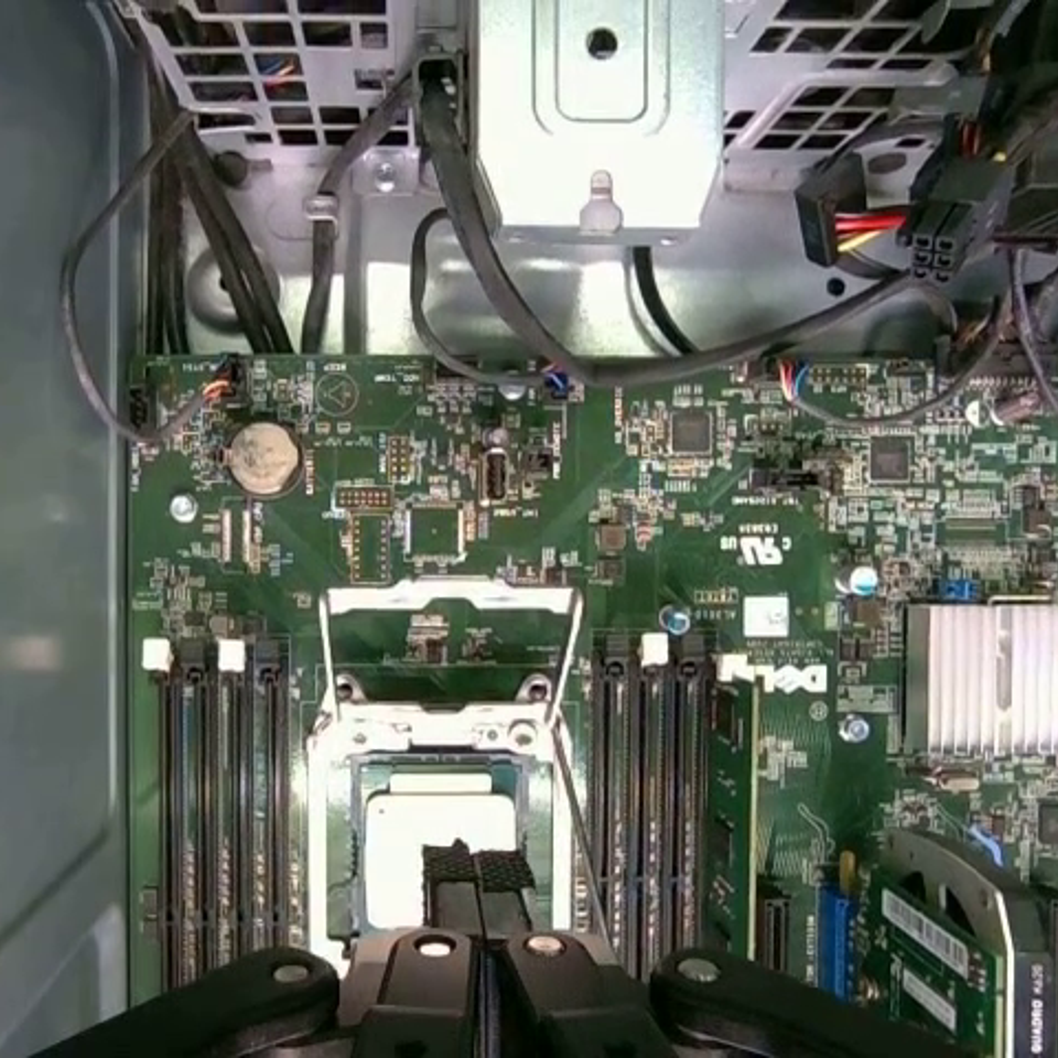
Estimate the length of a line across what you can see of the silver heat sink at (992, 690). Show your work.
Actual span: about 4.3 cm
Edges: (992, 605), (992, 757)
Apparent span = 757 - 605 = 152 px
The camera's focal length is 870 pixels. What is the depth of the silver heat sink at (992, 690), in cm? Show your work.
Depth = focal length * actual span / apparent span = 870 * 4.3 / 152 = 24.6 cm
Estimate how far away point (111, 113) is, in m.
0.24
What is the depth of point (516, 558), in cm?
25.2
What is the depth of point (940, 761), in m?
0.25
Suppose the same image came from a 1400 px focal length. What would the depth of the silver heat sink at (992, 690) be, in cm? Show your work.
Depth = focal length * actual span / apparent span = 1400 * 4.3 / 152 = 39.6 cm
